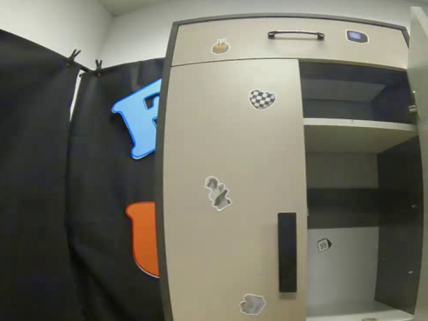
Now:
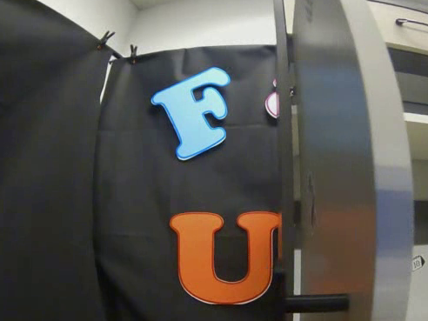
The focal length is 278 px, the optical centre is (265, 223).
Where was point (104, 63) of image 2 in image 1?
[74, 78]
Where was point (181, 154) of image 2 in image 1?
[135, 154]
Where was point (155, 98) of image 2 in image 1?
[115, 107]
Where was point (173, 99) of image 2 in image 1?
[129, 108]
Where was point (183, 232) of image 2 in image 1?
[135, 218]
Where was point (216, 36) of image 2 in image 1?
hidden
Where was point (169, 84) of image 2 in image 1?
[126, 94]
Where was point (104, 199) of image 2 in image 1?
[75, 193]
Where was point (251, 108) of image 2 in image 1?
hidden
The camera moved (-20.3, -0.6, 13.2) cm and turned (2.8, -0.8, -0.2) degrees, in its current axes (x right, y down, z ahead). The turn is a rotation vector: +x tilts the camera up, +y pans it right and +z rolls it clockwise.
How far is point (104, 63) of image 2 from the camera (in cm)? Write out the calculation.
Match in image 1: (74, 78)
Lens distortion: too large to triangulate
Depth by eye ≈ 65.8 cm
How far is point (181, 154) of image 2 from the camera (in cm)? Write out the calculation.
Match in image 1: (135, 154)
Lens distortion: too large to triangulate
Depth by eye ≈ 78.5 cm
